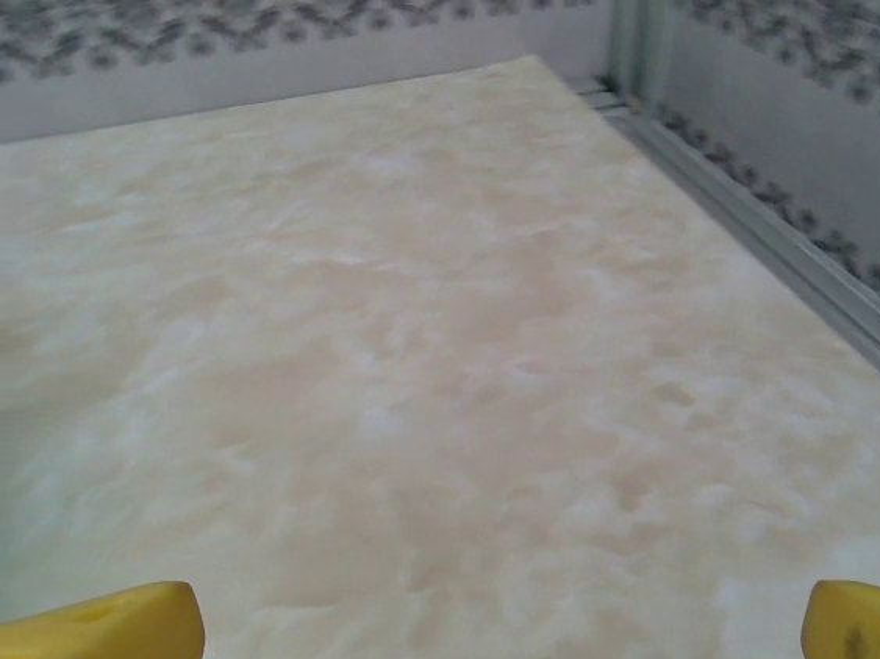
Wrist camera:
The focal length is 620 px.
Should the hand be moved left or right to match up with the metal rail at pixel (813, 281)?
right
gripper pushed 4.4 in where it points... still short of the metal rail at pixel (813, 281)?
yes
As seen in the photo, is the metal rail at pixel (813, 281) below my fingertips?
no
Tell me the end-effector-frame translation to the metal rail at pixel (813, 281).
6.8 in to the right / 0.9 in down / 10.1 in forward
